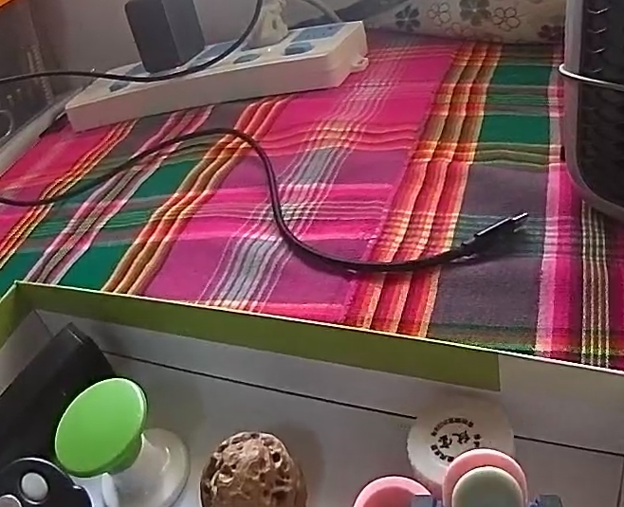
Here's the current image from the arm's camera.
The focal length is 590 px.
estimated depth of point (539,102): 31.0 cm.
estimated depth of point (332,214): 26.0 cm.
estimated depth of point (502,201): 23.7 cm.
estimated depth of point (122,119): 45.9 cm.
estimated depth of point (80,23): 57.4 cm.
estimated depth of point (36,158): 47.1 cm.
